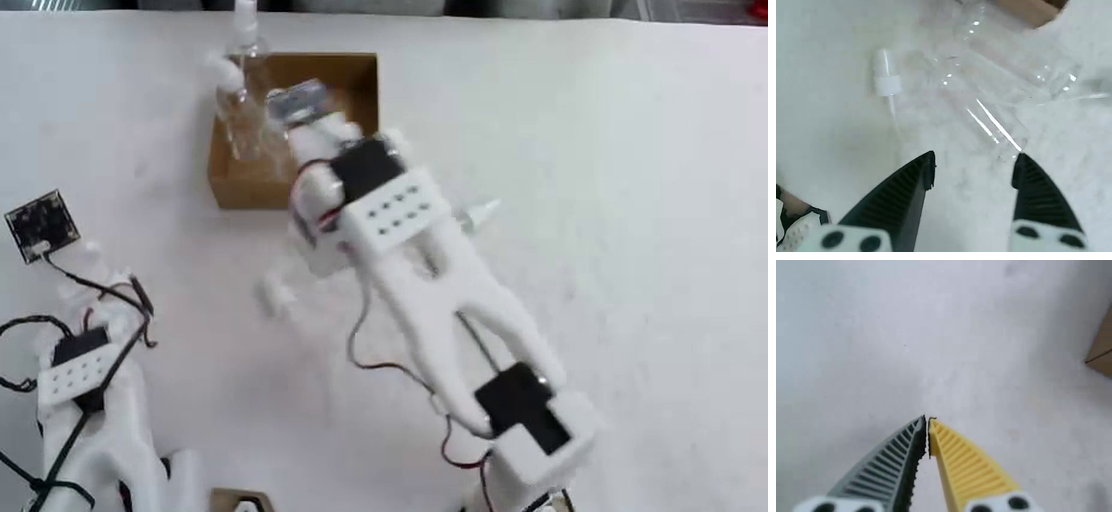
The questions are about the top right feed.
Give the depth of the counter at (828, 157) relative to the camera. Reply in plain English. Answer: 9.2 in from the camera.
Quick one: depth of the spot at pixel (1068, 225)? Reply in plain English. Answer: The spot at pixel (1068, 225) sits about 3.1 in away.
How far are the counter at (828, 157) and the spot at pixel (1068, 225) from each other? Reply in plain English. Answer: It comes to 8.7 in.
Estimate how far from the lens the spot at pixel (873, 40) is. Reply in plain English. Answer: The depth is 8.0 in.
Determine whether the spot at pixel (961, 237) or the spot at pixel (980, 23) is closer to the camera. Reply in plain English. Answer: The spot at pixel (980, 23).
